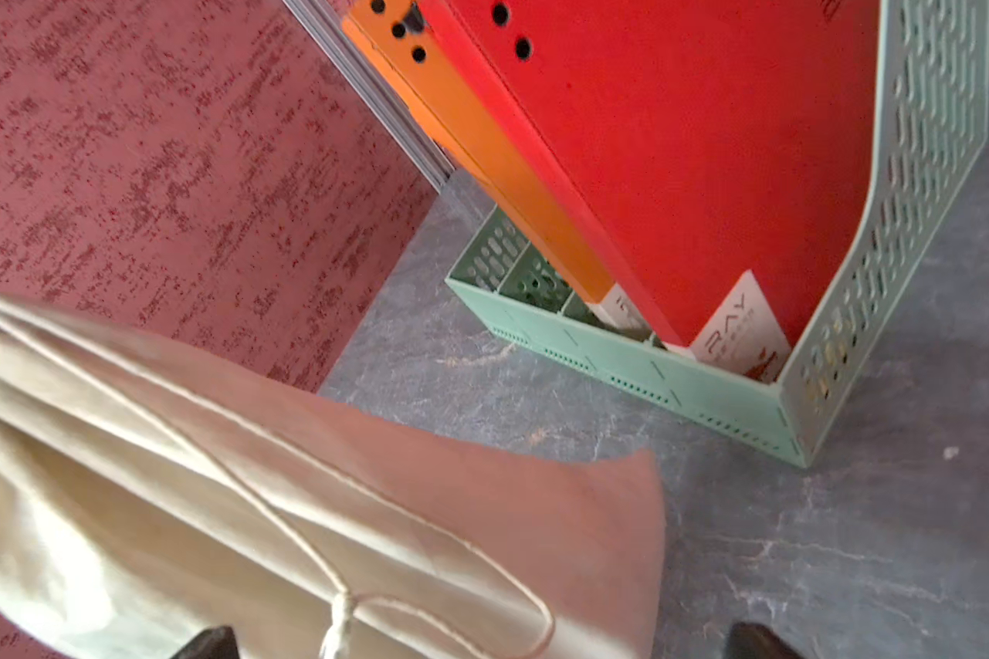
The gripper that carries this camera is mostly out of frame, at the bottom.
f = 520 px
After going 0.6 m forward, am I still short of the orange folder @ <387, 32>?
No.

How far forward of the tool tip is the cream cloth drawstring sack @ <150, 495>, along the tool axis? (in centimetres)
Around 3.3 cm.

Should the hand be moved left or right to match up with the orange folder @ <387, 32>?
Left.

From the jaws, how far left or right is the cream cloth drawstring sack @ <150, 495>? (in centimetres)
Left by 7.6 cm.

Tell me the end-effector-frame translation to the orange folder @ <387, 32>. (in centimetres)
Left by 5.0 cm, up by 11.1 cm, forward by 26.5 cm.

